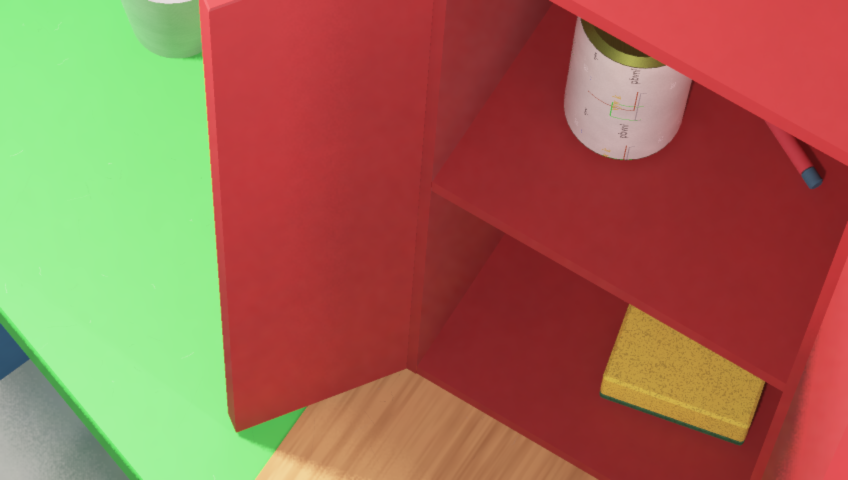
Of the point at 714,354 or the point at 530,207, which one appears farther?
the point at 714,354

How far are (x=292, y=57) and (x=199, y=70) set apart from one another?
1.820ft

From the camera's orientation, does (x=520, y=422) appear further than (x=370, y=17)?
Yes

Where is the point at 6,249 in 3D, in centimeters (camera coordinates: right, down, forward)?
(-26.6, 0.6, 206.5)

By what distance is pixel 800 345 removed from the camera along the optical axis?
1.738m

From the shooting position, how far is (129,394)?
2028 millimetres

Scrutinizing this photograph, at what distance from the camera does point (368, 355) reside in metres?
1.987

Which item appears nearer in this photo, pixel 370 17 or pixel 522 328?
pixel 370 17

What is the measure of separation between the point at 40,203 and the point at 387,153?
0.423 metres

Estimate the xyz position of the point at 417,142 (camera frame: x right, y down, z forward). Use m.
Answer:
(-0.003, -0.052, 1.724)

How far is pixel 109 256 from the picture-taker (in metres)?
2.065

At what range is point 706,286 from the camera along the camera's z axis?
68.90 inches

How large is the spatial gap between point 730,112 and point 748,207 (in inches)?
2.27

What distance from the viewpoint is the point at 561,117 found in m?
1.787

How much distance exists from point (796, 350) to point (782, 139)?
0.121 m

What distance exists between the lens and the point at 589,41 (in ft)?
5.497

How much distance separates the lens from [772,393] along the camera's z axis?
79.83 inches
